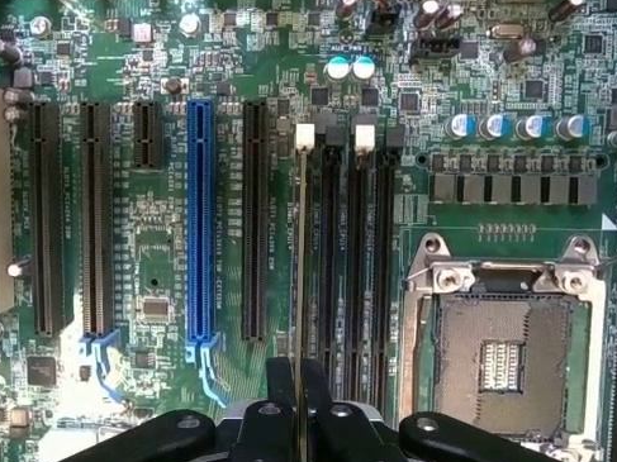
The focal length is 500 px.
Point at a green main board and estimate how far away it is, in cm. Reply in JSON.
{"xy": [155, 209], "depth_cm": 19.6}
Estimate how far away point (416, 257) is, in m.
0.190
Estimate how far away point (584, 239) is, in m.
0.187
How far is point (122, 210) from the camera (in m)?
0.197
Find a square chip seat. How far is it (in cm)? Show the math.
Pixel: (501, 355)
Endpoints: (401, 334), (606, 349)
Size in the image = √((606 - 401)² + (349 - 334)²) = 206 px
True size ≈ 7.9 cm
Distance = focal length · true size / size in the image = 500 · 7.9 / 206 = 19.2 cm
